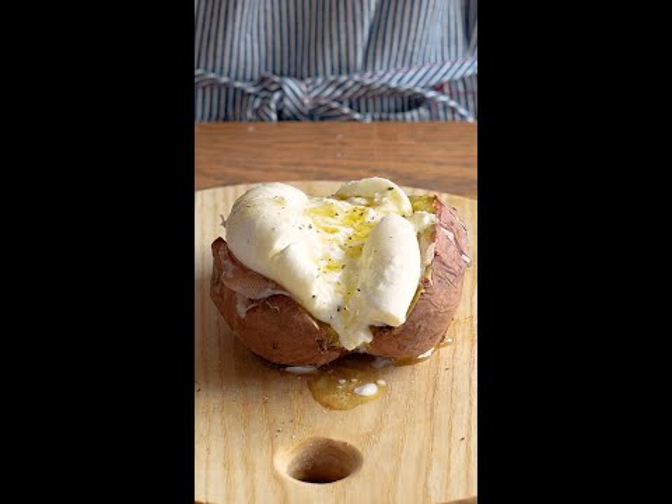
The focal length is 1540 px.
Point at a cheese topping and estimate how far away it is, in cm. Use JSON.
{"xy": [335, 251], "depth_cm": 69.0}
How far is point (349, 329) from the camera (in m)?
0.672
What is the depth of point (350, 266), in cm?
68.5
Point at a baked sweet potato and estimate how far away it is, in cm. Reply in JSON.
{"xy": [317, 338], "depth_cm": 67.4}
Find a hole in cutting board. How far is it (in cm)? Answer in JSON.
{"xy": [319, 461], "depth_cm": 66.1}
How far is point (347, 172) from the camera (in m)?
0.919
